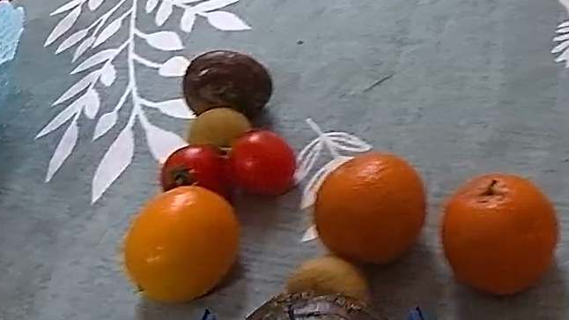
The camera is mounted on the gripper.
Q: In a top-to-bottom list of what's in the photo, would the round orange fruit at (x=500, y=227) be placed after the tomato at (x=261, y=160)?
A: Yes.
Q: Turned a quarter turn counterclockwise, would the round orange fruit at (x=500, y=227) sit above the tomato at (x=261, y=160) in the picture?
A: Yes.
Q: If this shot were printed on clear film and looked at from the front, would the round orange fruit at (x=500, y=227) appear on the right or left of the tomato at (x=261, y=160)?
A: Right.
